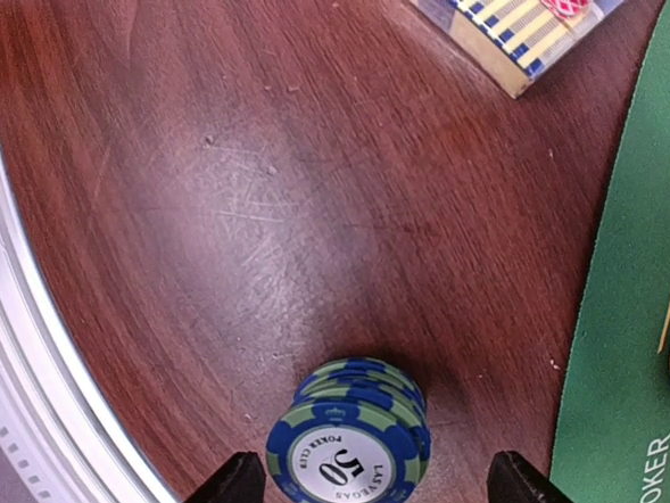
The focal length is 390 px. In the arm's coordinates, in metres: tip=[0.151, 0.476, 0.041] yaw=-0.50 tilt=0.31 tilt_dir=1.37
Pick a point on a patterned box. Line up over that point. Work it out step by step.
Patterned box: pixel (514, 39)
Going straight down, the gripper lands at: (375, 477)
Gap right in the picture ≈ 0.036 m
Gap up in the picture ≈ 0.111 m
Picture right, in the arm's axes = (cos(yaw), sin(yaw)) = (cos(-0.50), sin(-0.50)) = (0.878, -0.479)
Picture up, in the arm's axes = (-sin(yaw), cos(yaw)) = (0.479, 0.878)
Move = gap right × picture right + gap up × picture up = 0.036 × (0.878, -0.479) + 0.111 × (0.479, 0.878) = (0.085, 0.080) m
New position = tip + move = (0.151, 0.476) + (0.085, 0.080) = (0.236, 0.556) m
Length of the move = √(0.085² + 0.080²) = 0.117 m
Lined up before moving (within 0.02 m)? 0.117 ≥ 0.02, so no
